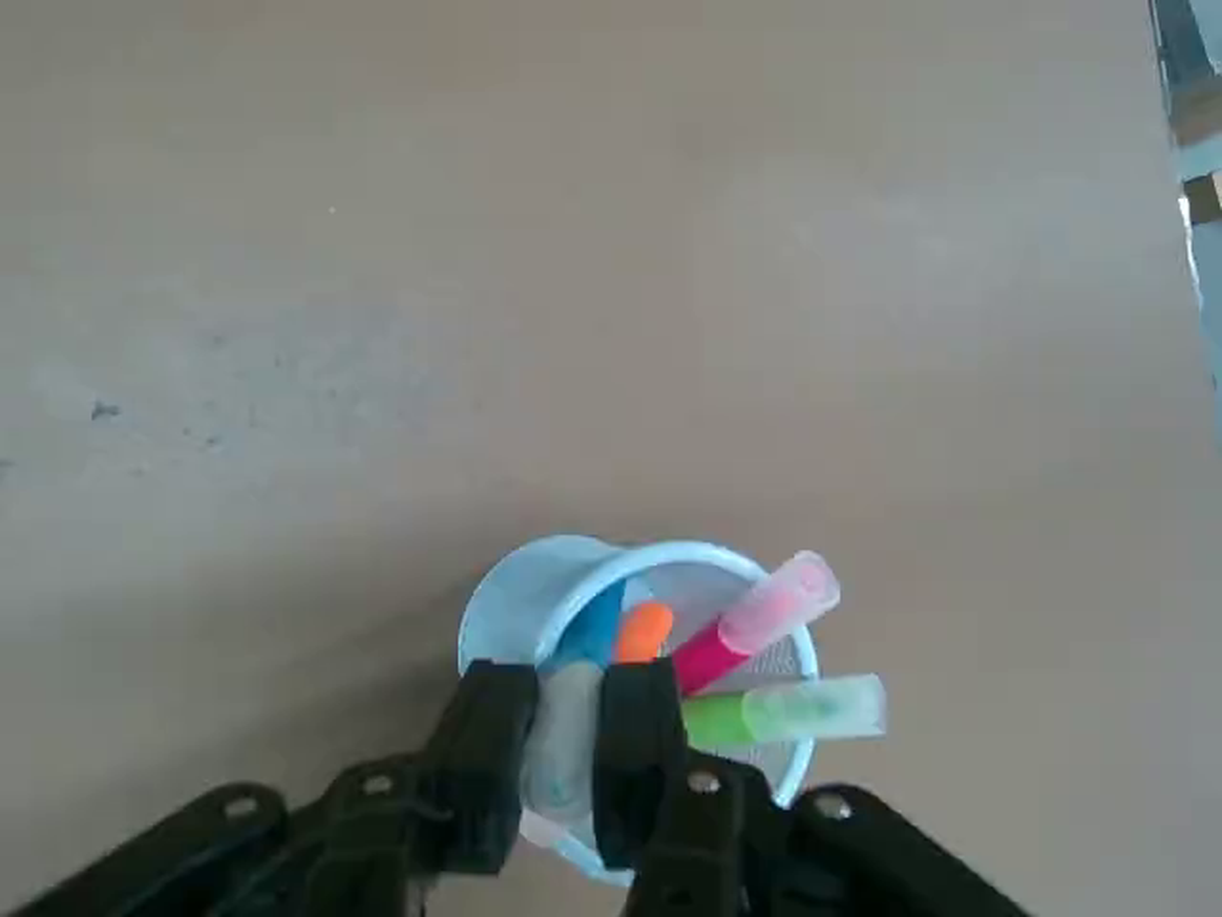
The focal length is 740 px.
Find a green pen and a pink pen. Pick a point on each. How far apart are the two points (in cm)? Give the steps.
Green pen: at (783, 713), depth ≈ 20.2 cm
Pink pen: at (755, 621), depth ≈ 20.4 cm
Gap in the image plane ≈ 2.6 cm
Depth gap = 20.4 - 20.2 = 0.2 cm
Straight-line distance = √(gap in the image plane² + depth gap²) = √(2.6² + 0.2²) = 2.6 cm
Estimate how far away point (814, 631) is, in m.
0.324
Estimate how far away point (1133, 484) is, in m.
0.407
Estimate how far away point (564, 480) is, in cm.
28.3
